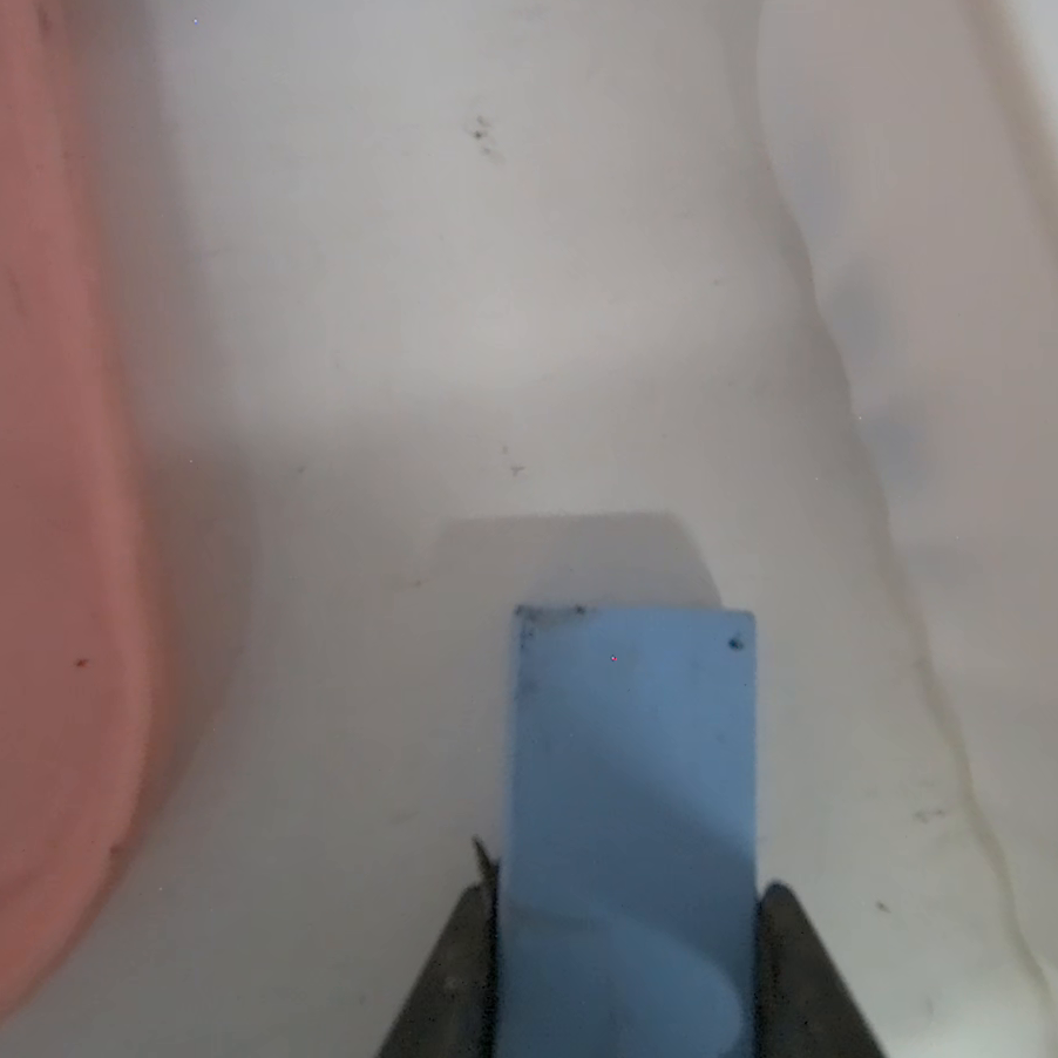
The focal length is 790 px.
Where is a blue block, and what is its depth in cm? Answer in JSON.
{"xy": [630, 882], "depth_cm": 8.3}
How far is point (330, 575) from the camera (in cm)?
9.8
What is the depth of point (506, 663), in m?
0.099
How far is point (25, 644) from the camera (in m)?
0.090
